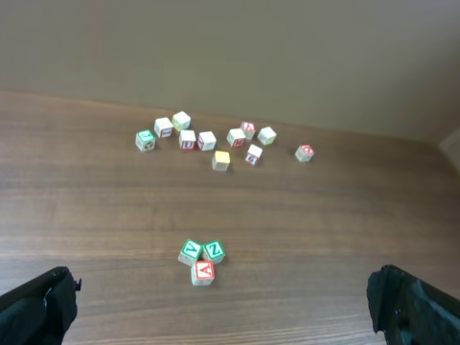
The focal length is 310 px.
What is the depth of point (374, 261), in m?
0.649
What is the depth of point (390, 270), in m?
0.089
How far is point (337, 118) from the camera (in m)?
0.885
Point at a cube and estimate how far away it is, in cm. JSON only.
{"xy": [190, 253], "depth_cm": 51.2}
